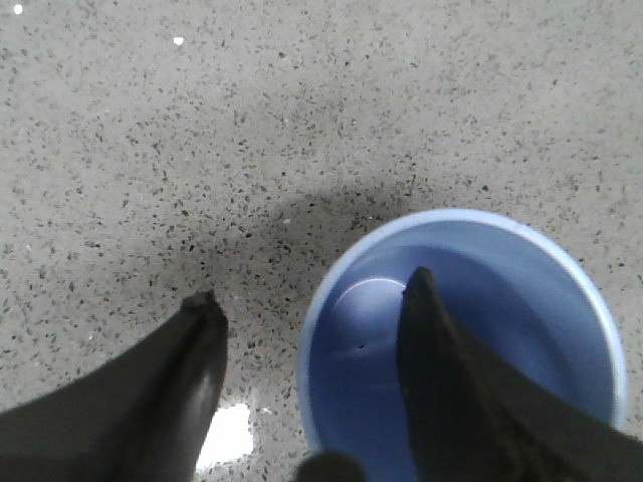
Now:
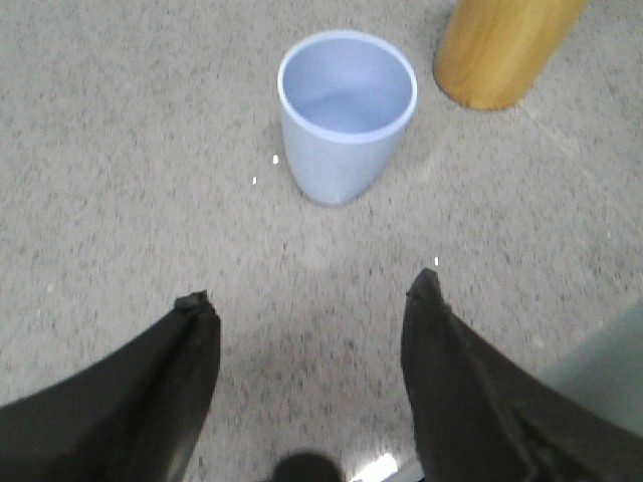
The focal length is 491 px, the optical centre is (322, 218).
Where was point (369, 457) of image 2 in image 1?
out of view
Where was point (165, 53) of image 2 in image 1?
[479, 20]
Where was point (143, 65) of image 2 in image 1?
[441, 35]
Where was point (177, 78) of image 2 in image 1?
[491, 74]
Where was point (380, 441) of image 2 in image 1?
out of view
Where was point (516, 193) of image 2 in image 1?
out of view
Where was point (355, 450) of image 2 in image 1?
out of view
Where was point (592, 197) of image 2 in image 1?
out of view
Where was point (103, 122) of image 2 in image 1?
[370, 129]
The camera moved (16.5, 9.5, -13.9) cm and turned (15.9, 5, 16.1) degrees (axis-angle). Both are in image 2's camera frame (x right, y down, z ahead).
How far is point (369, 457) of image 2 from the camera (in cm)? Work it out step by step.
Same point in image 1: out of view, so can't triangulate
Estimated depth ≈ 28.8 cm
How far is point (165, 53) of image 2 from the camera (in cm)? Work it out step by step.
Same point in image 1: (479, 20)
Lens distortion: small
Without the rotation = (479, 20) rotated by (-15.9, -5, -16.1) degrees = (386, 141)
Disparity in x = 386 − 165 = 221 px
Pixels from centre = 386 − 322 = 64 px
Depth = (focal length × move right − pixels from centre × move ahead) ÷ disparity = (491 × 16.5 − 64 × (-13.9)) ÷ 221 = (8101.5 − (-889.6)) ÷ 221 = 8991.1 ÷ 221 = 40.7 cm
